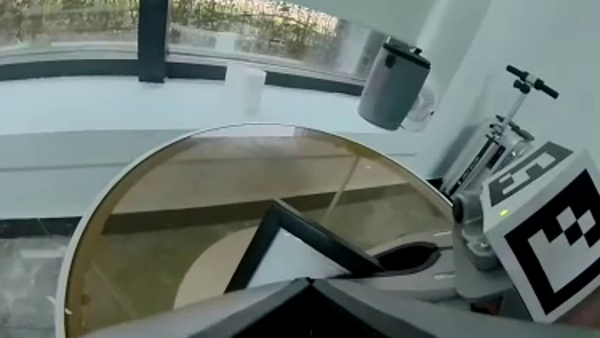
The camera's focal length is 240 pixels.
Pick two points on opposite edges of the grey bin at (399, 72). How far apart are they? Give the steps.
Actual size: about 19.0 cm
Opposite edges: (370, 74), (416, 96)
Size in the image = sqrt((416 - 370)^2 + (96 - 74)^2) = 51 px
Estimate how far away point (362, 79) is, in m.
1.149
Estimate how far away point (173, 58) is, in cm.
71.0
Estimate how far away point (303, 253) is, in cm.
18.0
